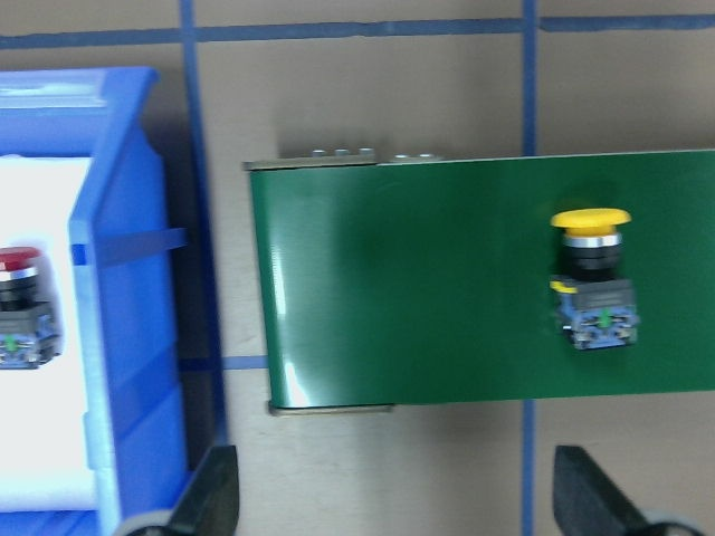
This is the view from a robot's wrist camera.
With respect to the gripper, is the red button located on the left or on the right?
left
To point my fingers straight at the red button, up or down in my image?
up
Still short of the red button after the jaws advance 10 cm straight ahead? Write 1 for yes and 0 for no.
1
